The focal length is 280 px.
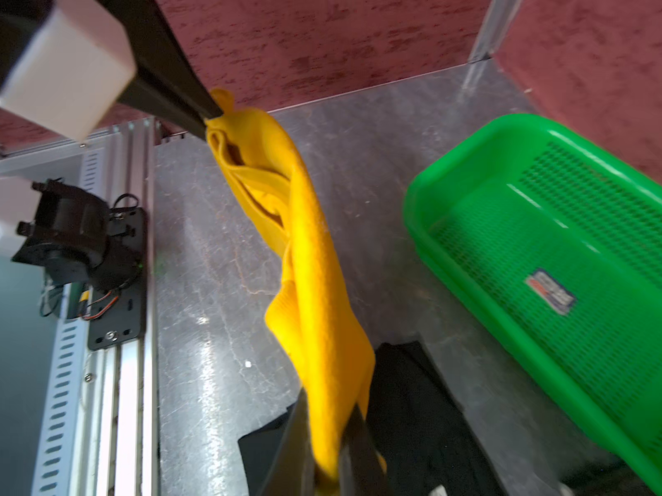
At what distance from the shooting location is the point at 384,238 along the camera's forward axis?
43.2 cm

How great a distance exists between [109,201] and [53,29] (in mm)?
523

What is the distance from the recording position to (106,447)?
1.055 ft

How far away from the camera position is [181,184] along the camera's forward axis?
492 millimetres

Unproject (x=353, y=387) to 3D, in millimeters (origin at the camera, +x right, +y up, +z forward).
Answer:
(6, -36, 77)

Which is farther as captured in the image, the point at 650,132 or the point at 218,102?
the point at 650,132

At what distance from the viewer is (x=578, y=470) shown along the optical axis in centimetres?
30.4

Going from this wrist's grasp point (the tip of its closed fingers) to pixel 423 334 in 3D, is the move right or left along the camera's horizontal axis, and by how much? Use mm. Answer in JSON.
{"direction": "right", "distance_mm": 122}

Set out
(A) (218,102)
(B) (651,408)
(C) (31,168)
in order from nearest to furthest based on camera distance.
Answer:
1. (A) (218,102)
2. (B) (651,408)
3. (C) (31,168)

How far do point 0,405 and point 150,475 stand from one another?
224 mm

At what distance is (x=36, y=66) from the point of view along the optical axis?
70 mm

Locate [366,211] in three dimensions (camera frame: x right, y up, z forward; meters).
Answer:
(0.057, 0.055, 0.454)

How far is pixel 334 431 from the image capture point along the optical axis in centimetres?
6.7

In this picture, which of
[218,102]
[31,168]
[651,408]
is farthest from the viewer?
[31,168]

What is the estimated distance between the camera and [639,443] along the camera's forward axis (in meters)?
0.31

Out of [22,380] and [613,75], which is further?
[613,75]

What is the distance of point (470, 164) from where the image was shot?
1.321 feet

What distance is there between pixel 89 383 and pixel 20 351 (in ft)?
0.39

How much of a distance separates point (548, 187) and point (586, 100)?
19.2 cm

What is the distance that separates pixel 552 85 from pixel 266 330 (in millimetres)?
650

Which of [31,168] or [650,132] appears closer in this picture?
[650,132]

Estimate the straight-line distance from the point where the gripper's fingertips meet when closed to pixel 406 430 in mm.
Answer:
276

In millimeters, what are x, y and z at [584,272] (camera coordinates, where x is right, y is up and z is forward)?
(352, -32, 397)

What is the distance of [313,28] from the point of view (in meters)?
0.50

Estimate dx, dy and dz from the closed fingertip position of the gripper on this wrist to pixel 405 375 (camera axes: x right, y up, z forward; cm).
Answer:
(9.0, -9.0, 23.6)

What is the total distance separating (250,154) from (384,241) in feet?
0.99

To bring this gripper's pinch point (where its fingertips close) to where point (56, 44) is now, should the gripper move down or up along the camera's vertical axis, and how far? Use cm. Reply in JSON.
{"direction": "up", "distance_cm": 9.9}
